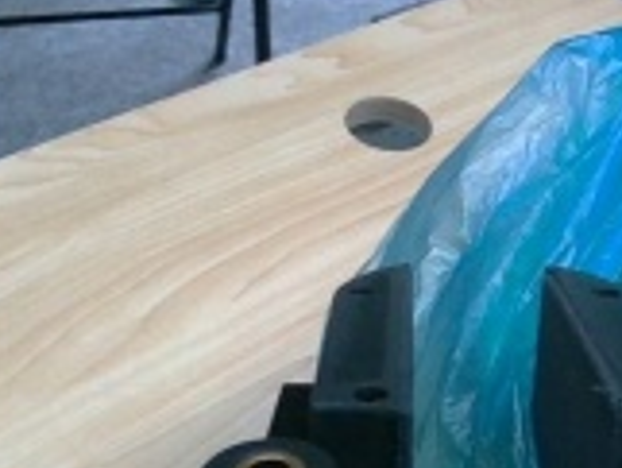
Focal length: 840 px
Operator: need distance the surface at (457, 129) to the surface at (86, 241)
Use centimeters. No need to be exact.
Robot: Close to 21 cm.
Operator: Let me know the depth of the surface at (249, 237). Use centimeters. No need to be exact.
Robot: The depth is 41 cm.
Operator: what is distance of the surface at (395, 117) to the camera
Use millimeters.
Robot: Looks like 490 mm.
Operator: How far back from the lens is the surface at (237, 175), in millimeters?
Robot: Depth: 443 mm.
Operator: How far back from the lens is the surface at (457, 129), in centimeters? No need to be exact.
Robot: Maybe 48 cm.
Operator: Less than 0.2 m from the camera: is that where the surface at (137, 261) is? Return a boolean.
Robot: false
